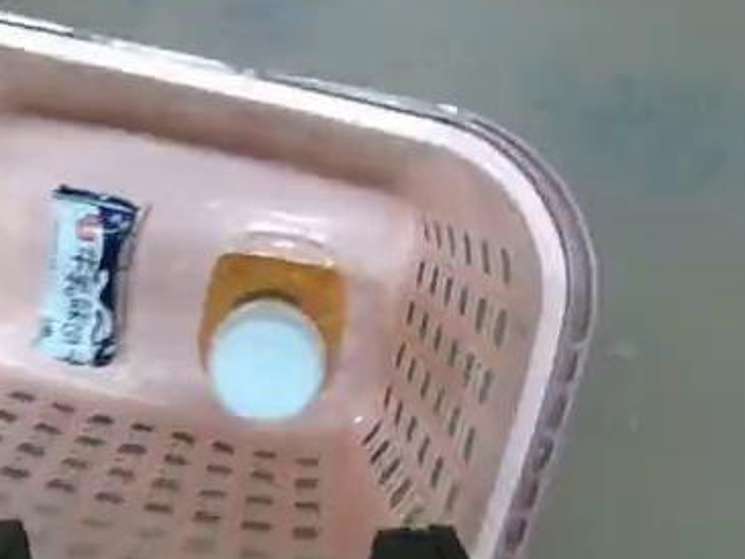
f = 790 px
the packet at column 90, row 276 physical width: 0.040 m
the packet at column 90, row 276 camera depth: 0.401 m
measured depth of the bottle at column 266, row 341: 0.261 m
length of the packet at column 90, row 276: 0.090 m
depth reading for the pink basket at column 562, row 268: 0.243 m
